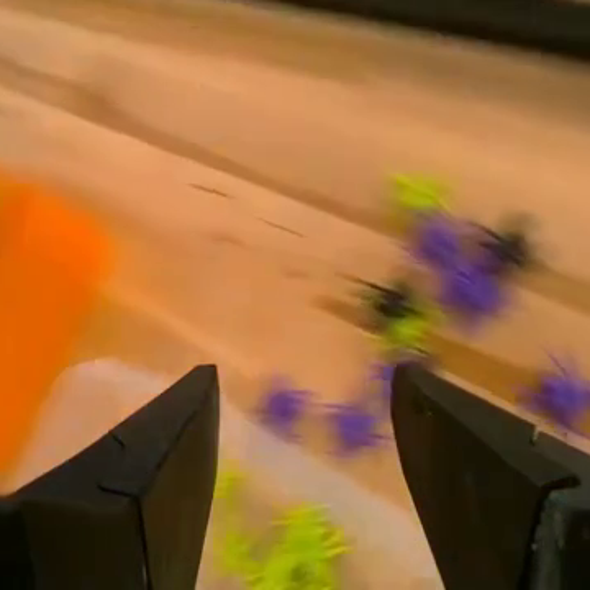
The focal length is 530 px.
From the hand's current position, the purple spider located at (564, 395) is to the right.
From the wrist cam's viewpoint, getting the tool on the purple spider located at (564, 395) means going down.
